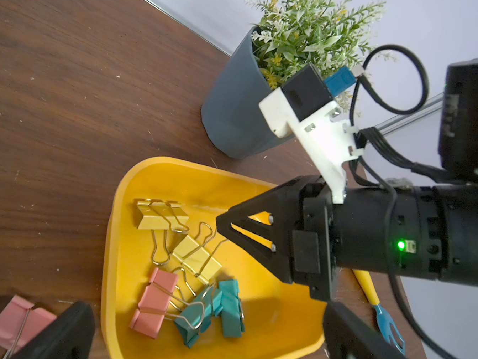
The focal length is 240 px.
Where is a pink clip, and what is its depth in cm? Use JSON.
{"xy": [146, 322], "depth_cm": 20.4}
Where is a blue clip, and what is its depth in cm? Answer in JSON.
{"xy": [231, 306], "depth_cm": 25.4}
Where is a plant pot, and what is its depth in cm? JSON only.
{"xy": [236, 127], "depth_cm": 30.4}
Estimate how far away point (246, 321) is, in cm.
27.4
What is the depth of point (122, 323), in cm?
20.3
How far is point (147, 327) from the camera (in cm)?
20.2
